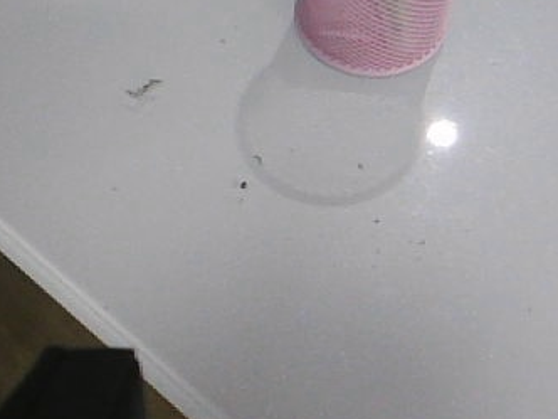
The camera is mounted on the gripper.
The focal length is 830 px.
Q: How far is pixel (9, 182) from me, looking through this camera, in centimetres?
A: 39.9 cm
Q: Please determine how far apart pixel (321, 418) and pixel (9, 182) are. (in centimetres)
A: 18.2 cm
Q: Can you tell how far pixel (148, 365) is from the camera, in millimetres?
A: 358 mm
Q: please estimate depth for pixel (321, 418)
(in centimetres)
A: 34.7 cm
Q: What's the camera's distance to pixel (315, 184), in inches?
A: 15.5 in
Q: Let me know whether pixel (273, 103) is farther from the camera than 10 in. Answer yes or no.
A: Yes
